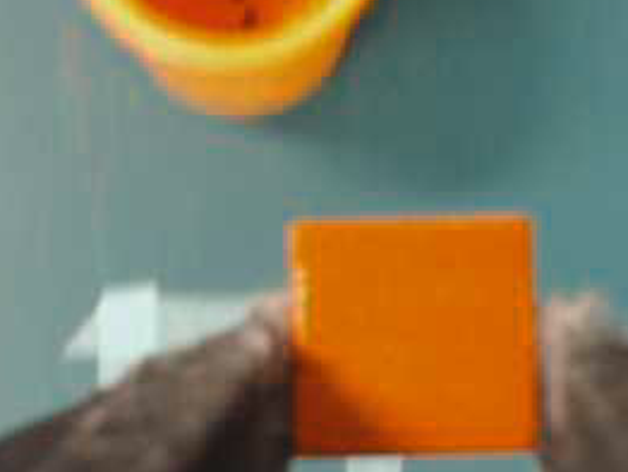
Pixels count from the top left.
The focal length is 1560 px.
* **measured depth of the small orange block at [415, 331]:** 153 mm.
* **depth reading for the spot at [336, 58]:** 344 mm.
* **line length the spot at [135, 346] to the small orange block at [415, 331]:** 190 mm.
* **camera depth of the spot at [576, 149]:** 345 mm.
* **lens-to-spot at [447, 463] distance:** 334 mm.
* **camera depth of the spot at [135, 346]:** 337 mm.
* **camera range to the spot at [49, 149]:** 345 mm.
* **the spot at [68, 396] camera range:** 334 mm.
